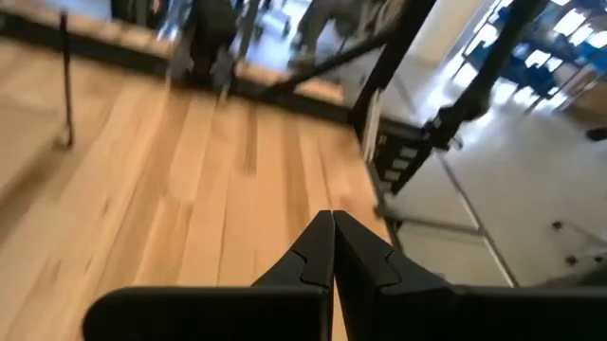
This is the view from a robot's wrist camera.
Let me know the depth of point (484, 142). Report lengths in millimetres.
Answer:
approx. 3279 mm
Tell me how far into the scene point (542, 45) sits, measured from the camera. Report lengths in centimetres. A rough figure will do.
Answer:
approx. 409 cm
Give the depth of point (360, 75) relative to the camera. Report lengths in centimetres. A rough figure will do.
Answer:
approx. 331 cm
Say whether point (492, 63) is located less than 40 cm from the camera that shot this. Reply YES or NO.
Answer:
NO
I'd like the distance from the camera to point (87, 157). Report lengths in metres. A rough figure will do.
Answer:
approx. 0.43 m
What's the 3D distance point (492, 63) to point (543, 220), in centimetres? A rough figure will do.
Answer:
approx. 252 cm
